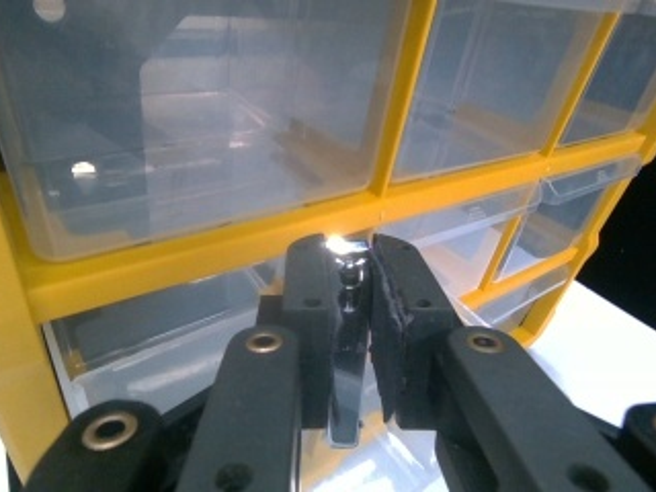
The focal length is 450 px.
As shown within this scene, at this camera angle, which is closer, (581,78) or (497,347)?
(497,347)

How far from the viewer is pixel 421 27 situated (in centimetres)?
13.6

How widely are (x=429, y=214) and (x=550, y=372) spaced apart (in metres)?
0.299

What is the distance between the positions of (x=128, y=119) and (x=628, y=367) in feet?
1.614

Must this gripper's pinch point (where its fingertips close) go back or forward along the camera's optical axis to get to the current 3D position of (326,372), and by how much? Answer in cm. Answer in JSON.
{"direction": "back", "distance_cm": 3.3}

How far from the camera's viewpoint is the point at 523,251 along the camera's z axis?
305 mm

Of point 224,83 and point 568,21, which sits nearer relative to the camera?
point 224,83

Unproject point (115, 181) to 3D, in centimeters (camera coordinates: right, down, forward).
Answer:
(-5.3, -1.6, 10.8)

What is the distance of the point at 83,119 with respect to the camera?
96 millimetres

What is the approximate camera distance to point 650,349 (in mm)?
462

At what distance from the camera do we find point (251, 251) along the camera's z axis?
0.457 feet

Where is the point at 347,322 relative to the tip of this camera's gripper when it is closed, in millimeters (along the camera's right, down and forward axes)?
(0, 9, -20)

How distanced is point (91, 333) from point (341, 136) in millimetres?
100

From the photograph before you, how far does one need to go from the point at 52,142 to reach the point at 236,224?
56 mm

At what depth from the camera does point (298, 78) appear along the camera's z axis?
126 millimetres

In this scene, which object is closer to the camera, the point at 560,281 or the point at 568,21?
the point at 568,21

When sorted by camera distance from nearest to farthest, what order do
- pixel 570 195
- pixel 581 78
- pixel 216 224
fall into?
pixel 216 224
pixel 581 78
pixel 570 195

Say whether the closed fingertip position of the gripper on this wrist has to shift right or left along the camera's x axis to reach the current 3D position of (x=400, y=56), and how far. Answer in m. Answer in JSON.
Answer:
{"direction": "right", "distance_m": 0.019}

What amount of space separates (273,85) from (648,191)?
1.154 m

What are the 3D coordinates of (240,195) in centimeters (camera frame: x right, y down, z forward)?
(-2.7, -1.5, 13.4)

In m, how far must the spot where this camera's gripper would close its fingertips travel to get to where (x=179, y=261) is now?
0.047

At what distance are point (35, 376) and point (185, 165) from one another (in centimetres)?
6.8

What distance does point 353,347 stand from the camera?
0.094 metres

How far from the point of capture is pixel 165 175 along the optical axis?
0.380ft

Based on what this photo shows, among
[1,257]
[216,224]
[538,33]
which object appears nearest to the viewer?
[1,257]

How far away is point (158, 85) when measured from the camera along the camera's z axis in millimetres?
103

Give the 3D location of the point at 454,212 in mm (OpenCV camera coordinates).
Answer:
(56, -15, 204)
